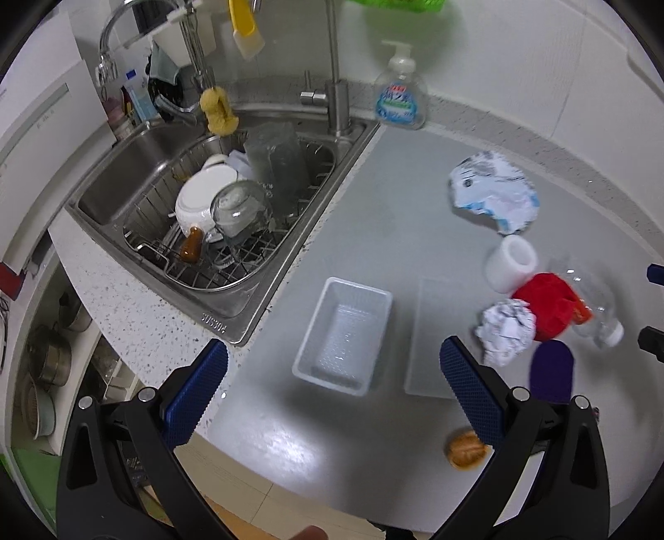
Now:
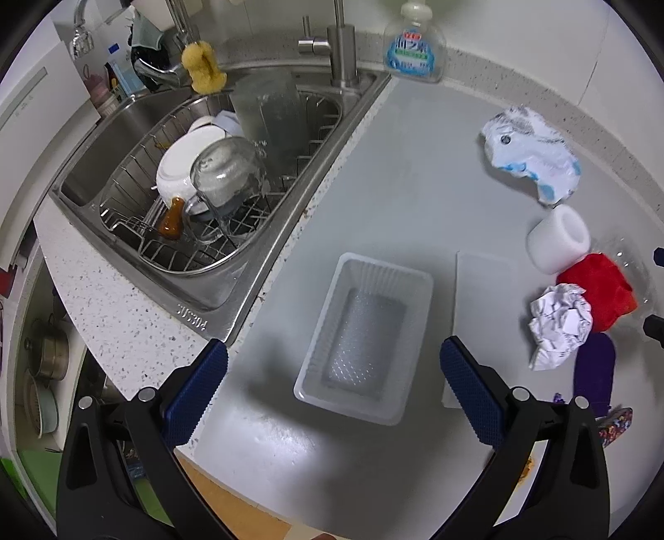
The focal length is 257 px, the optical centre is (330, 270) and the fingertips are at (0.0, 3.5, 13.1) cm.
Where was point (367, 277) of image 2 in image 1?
[346, 295]
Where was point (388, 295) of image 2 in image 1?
[362, 308]
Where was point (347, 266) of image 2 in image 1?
[331, 286]
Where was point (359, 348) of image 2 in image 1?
[339, 347]
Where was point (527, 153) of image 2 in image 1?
[486, 193]
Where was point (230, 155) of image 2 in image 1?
[244, 197]
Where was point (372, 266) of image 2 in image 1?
[350, 287]
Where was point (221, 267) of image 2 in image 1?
[237, 287]
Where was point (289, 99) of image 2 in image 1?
[292, 149]
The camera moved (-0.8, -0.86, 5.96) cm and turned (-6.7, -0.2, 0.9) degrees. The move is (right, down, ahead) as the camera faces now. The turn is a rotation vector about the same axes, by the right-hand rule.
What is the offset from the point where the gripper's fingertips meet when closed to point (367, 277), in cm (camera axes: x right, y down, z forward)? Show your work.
Same point in image 1: (346, 295)
Lens distortion: small
Corrected for the turn = (346, 295) rotated by (6.7, 0.2, -0.9) degrees = (347, 265)
Disparity in x = 347 - 367 = -20 px
Pixels from centre = 347 - 330 = 17 px
Depth = (focal length * move right - pixels from centre * move ahead) / disparity = (257 * (-0.8) - 17 * 5.96) / (-20) = (-205.6 - 101.32) / (-20) = -306.92 / (-20) = 15.3 cm
Right of the camera = (x - centre x) * depth / focal length = (367 - 330) * 15.3 / 257 = 2.2 cm
Down from the camera = (y - centre y) * depth / focal length = (277 - 270) * 15.3 / 257 = 0.4 cm
Offset = (right, down, depth) - fingertips = (2.2, 0.4, 15.3) - (0.0, 3.5, 13.1) = (2.2, -3.1, 2.2) cm
If I closed now, would that point be between the fingertips? no
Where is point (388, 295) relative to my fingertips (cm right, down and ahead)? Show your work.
Same point in image 1: (362, 308)
Lens distortion: small
Corrected for the turn = (362, 308) rotated by (6.7, 0.2, -0.9) degrees = (363, 277)
Disparity in x = 363 - 388 = -25 px
Pixels from centre = 363 - 330 = 33 px
Depth = (focal length * move right - pixels from centre * move ahead) / disparity = (257 * (-0.8) - 33 * 5.96) / (-25) = (-205.6 - 196.68) / (-25) = -402.28 / (-25) = 16.1 cm
Right of the camera = (x - centre x) * depth / focal length = (388 - 330) * 16.1 / 257 = 3.6 cm
Down from the camera = (y - centre y) * depth / focal length = (295 - 270) * 16.1 / 257 = 1.6 cm
Offset = (right, down, depth) - fingertips = (3.6, 1.6, 16.1) - (0.0, 3.5, 13.1) = (3.6, -1.9, 3.0) cm
If I closed now, would that point be between the fingertips? no
